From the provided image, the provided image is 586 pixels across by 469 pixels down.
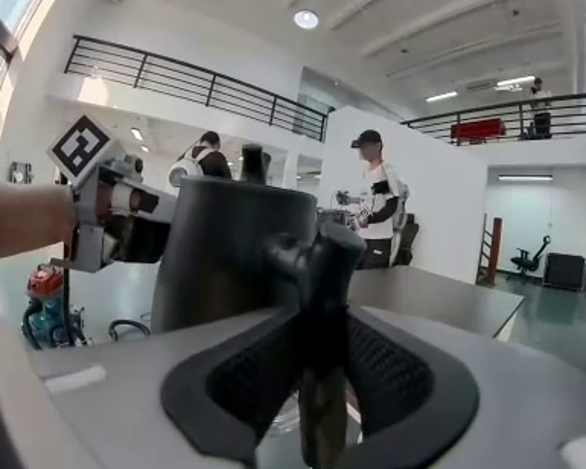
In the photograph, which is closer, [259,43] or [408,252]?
[408,252]

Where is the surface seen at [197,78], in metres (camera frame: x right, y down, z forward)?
(-2.123, -3.151, 4.021)

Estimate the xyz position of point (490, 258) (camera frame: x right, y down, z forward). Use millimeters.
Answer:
(3618, 583, 3378)

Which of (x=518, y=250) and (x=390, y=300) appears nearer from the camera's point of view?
(x=390, y=300)

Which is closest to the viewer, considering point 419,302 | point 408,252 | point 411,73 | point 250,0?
point 419,302

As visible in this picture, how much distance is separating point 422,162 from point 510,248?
2917 mm

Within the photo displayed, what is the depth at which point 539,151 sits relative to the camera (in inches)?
94.31

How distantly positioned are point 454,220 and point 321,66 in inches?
205.18

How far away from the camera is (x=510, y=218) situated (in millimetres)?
3551

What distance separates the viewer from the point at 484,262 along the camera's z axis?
12.463 ft

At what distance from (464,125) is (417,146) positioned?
1.922m

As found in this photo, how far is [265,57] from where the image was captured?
178.62 inches

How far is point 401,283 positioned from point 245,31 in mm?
6117

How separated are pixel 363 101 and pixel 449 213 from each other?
5.347m

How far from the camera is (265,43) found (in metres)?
4.426

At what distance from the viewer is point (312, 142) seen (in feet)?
17.439

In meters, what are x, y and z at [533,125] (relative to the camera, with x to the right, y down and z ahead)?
(4.686, -1.964, 2.696)

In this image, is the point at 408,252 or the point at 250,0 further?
the point at 250,0

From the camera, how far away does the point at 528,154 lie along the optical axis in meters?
2.568

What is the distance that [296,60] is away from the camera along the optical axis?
4.831 metres

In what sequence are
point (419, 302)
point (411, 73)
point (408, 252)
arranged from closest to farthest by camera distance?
point (419, 302)
point (408, 252)
point (411, 73)

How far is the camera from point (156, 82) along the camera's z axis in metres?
3.716

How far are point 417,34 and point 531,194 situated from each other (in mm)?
4891
